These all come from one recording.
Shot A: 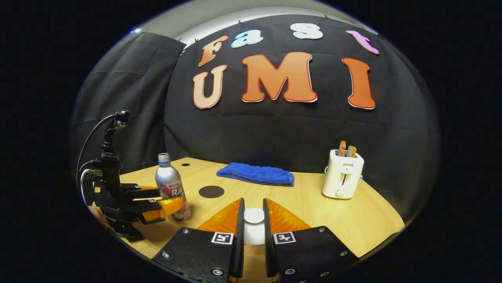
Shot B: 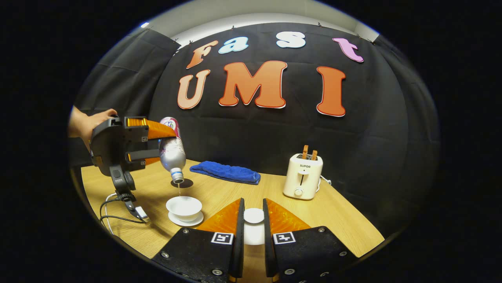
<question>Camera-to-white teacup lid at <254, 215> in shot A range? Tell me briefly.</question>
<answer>About 11.2cm from the camera.</answer>
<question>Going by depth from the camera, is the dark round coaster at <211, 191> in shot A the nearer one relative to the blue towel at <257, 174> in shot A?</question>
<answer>Yes.</answer>
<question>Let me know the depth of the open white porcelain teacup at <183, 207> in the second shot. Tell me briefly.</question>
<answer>Roughly 20.8cm.</answer>
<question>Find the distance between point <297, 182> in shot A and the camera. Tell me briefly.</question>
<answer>Looks like 50.0cm.</answer>
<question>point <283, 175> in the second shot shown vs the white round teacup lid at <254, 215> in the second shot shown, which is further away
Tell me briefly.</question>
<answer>It would be point <283, 175> in the second shot shown.</answer>
